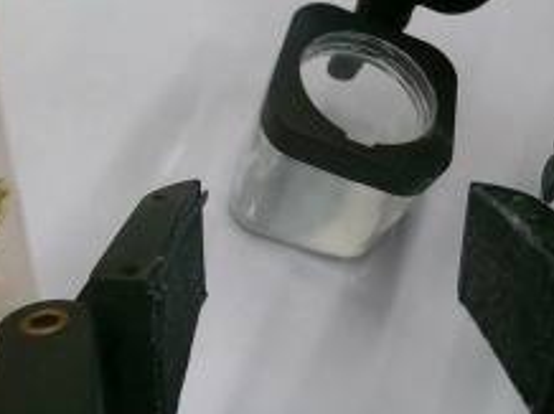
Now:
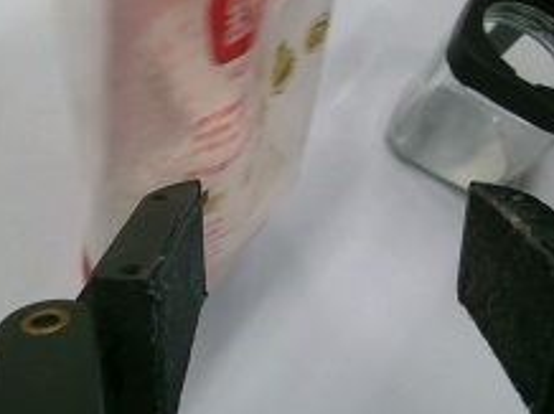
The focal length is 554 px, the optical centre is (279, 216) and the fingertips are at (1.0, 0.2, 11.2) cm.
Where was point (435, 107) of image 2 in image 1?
[274, 176]
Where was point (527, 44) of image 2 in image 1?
[368, 75]
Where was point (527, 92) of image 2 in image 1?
[364, 157]
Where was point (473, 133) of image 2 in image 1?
[320, 201]
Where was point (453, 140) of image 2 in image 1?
[305, 205]
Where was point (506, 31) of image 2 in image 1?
[342, 63]
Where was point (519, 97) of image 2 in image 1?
[357, 164]
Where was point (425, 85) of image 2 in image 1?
[253, 150]
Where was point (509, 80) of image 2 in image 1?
[339, 146]
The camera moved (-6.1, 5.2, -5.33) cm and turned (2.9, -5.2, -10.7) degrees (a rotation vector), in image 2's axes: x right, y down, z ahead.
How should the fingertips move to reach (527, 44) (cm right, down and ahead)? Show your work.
In image 1: (368, 75)
Lens distortion: small
With the camera's turn undone = (368, 75) rotated by (-2.9, 5.2, 10.7) degrees = (441, 126)
Shift in x = 441 − 527 = -86 px
Pixels from centre = 441 − 279 = 162 px
Depth = (focal length × move right − pixels from centre × move ahead) / shift = (554 × (-6.1) − 162 × (-5.33)) / (-86) = (-3379.4 − (-863.46)) / (-86) = -2515.94 / (-86) = 29.3 cm
Right of the camera = (x − centre x) × depth / focal length = (527 − 279) × 29.3 / 554 = 13.1 cm
Down from the camera = (y − centre y) × depth / focal length = (44 − 216) × 29.3 / 554 = -9.1 cm
From the fingertips = (right, down, depth) − fingertips = (13.1, -9.1, 29.3) − (1.0, 0.2, 11.2) = (12.1, -9.3, 18.1) cm
Between the fingers? no
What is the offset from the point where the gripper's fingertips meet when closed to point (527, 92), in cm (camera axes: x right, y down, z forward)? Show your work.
In image 1: (364, 157)
Lens distortion: small
With the camera's turn undone = (364, 157) rotated by (-2.9, 5.2, 10.7) degrees = (423, 206)
Shift in y = 206 − 92 = 114 px
Pixels from centre = 206 − 216 = -10 px
Depth = (focal length × move down − pixels from centre × move ahead) / shift = (554 × 5.2 − (-10) × (-5.33)) / 114 = (2880.8 − 53.3) / 114 = 2827.5 / 114 = 24.8 cm
Right of the camera = (x − centre x) × depth / focal length = (527 − 279) × 24.8 / 554 = 11.1 cm
Down from the camera = (y − centre y) × depth / focal length = (92 − 216) × 24.8 / 554 = -5.6 cm
From the fingertips = (right, down, depth) − fingertips = (11.1, -5.6, 24.8) − (1.0, 0.2, 11.2) = (10.1, -5.8, 13.6) cm
Between the fingers? no
